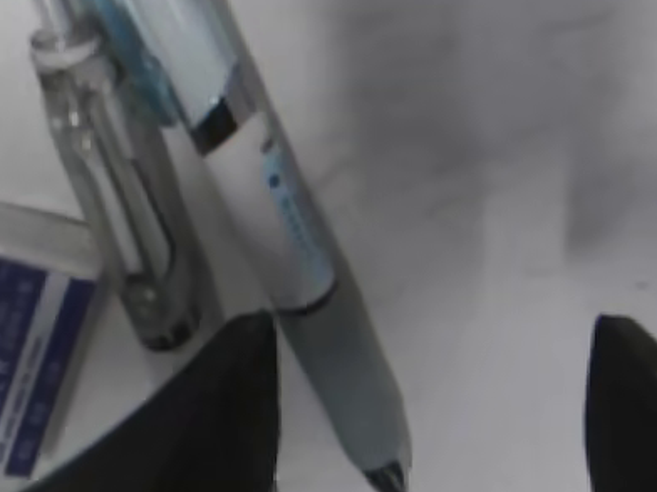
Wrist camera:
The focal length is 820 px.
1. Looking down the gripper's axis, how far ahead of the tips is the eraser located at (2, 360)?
1.8 cm
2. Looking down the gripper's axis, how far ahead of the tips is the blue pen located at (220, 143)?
2.2 cm
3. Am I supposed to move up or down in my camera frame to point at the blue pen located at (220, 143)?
up
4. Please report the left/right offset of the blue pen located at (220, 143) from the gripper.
left: 3.3 cm
